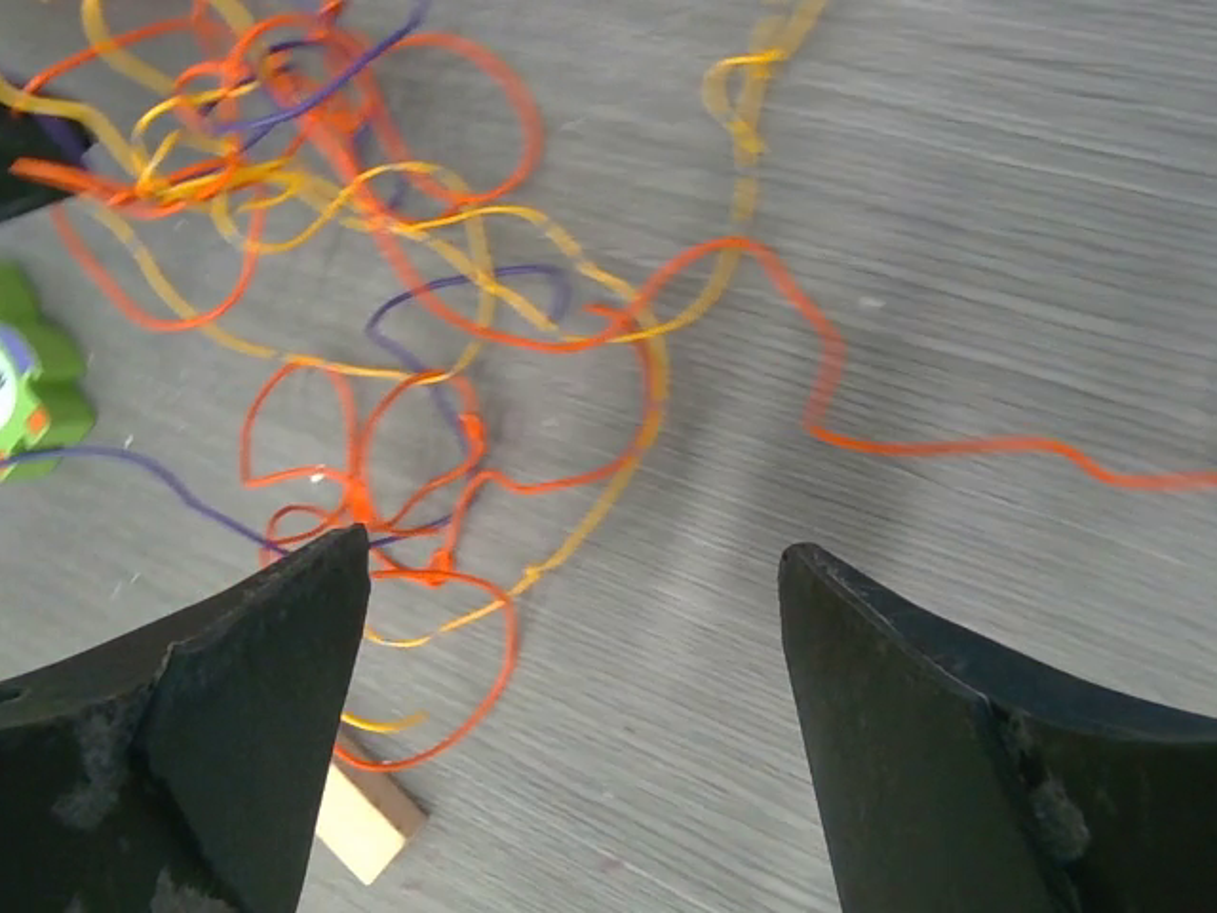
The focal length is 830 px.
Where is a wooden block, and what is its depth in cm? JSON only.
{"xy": [371, 816], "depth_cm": 25.7}
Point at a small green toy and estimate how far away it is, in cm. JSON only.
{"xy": [19, 409], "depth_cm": 28.0}
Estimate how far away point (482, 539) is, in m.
0.248
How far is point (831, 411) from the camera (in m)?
0.210
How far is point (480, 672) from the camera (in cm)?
25.4
